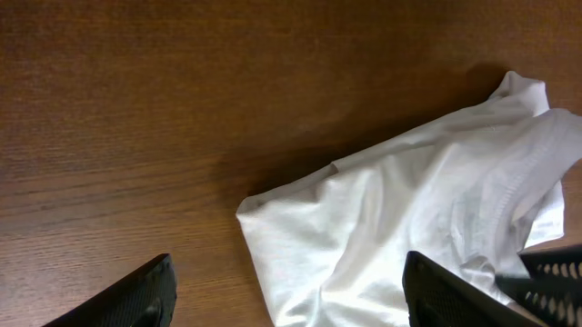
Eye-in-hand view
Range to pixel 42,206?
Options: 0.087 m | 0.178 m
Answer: 0.178 m
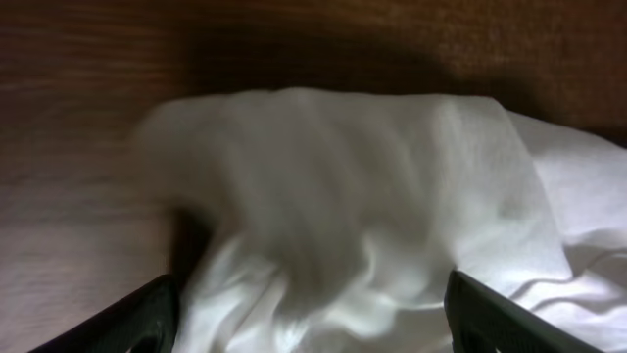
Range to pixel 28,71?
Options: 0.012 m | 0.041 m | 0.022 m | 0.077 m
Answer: 0.077 m
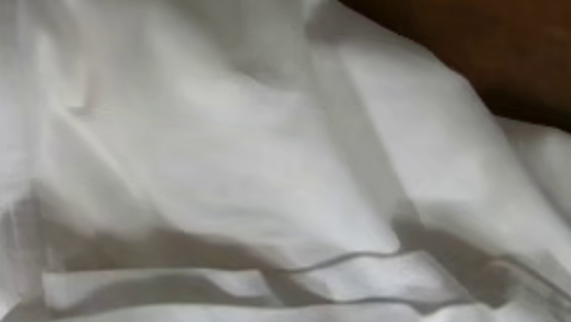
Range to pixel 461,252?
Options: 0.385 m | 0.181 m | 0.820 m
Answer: 0.181 m
